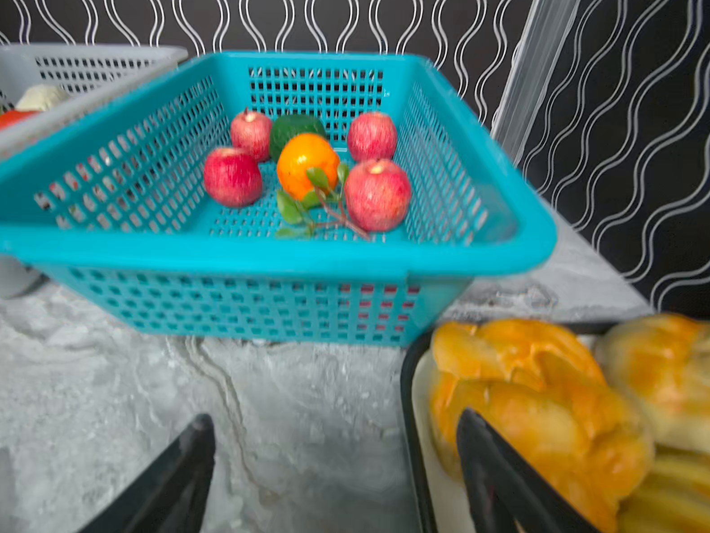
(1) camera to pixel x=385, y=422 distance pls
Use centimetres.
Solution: 17.2
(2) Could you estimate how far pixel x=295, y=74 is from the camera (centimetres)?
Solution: 36.2
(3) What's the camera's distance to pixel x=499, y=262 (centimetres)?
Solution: 11.0
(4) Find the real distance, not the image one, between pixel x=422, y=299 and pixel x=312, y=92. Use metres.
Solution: 0.323
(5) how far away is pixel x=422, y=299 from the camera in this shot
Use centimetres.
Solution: 14.5
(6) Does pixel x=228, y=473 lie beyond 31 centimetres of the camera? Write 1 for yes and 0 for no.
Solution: 0
